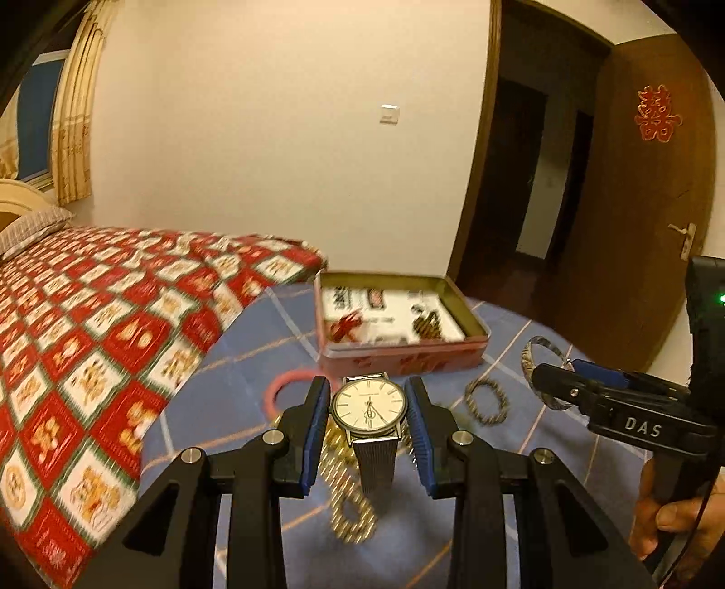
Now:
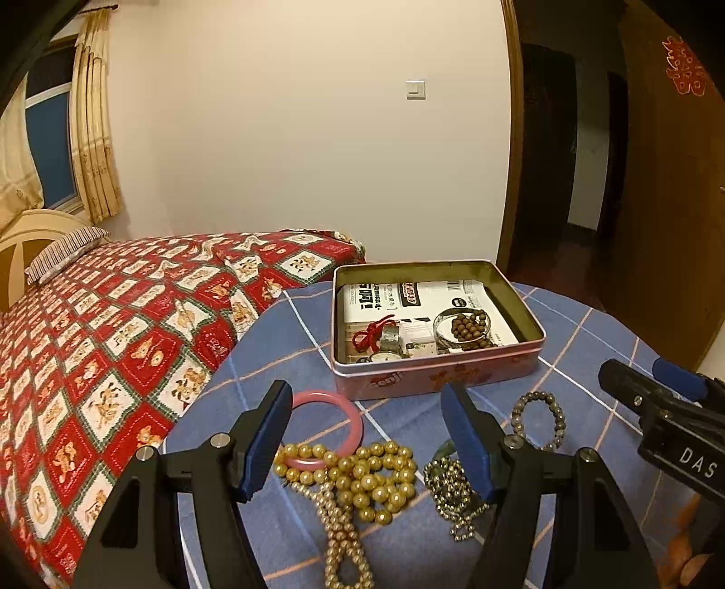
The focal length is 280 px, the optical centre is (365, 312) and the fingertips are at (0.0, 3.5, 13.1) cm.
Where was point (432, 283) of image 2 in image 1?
[396, 292]
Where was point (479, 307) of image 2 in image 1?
[434, 313]
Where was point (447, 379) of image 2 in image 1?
[412, 365]
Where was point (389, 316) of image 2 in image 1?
[358, 315]
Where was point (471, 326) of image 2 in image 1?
[427, 327]
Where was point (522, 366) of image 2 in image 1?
[471, 360]
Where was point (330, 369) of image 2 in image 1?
[314, 353]
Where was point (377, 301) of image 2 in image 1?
[349, 302]
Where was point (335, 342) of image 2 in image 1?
[322, 331]
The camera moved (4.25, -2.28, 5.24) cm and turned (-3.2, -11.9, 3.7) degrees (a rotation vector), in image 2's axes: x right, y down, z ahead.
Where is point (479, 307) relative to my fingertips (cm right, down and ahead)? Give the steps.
In image 1: (434, 313)
Lens distortion: too large to triangulate
Estimated depth ~ 32.4 cm
Right of the camera ~ 14.1 cm
Down from the camera ~ -0.6 cm
From the fingertips = (right, down, depth) - fingertips = (14.1, -0.6, 32.4) - (0.0, 3.5, 13.1) = (14.1, -4.1, 19.3) cm
Would closing now pinch that exact spot? no
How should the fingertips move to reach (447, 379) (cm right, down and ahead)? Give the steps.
In image 1: (412, 365)
Lens distortion: too large to triangulate
Estimated depth ~ 22.8 cm
Right of the camera ~ 7.1 cm
Down from the camera ~ 5.8 cm
From the fingertips = (right, down, depth) - fingertips = (7.1, 5.8, 22.8) - (0.0, 3.5, 13.1) = (7.1, 2.3, 9.7) cm
Would closing now pinch that exact spot? no
